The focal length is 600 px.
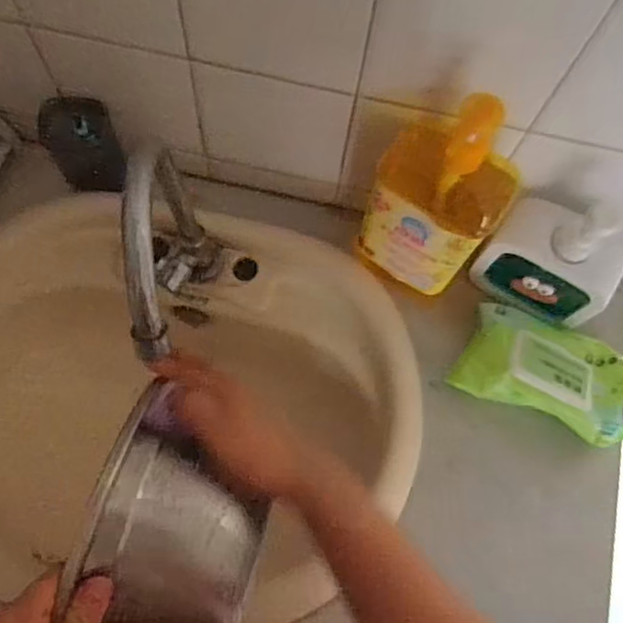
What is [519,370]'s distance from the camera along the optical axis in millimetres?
582

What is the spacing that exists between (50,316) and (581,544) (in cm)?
59.9

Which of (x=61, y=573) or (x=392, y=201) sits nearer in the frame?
(x=61, y=573)

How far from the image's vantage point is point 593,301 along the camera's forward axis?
579 mm

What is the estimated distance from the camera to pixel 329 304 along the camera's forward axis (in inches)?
24.88

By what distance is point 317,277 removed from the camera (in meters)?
0.637

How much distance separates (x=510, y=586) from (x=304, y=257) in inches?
16.11

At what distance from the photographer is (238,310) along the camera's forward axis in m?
0.636

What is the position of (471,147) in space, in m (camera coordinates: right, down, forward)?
(0.120, -0.123, 0.456)

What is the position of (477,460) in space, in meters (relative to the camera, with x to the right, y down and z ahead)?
(0.184, 0.165, 0.662)

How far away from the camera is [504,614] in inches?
24.48

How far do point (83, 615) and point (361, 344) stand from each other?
1.225ft

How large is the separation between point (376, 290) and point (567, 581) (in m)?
0.347

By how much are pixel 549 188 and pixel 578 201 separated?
30 mm

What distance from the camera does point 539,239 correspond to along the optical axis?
573 mm

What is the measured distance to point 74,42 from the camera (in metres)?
0.608

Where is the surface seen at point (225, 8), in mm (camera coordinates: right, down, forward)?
(-85, -296, 589)

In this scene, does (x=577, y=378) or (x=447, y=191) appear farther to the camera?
(x=577, y=378)

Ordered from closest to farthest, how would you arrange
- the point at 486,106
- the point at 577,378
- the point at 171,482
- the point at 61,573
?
the point at 61,573 < the point at 171,482 < the point at 486,106 < the point at 577,378

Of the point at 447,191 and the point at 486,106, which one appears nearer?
the point at 486,106

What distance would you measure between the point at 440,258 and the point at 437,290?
84 millimetres

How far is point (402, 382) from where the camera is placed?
0.602 metres

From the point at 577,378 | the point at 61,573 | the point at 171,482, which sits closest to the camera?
the point at 61,573
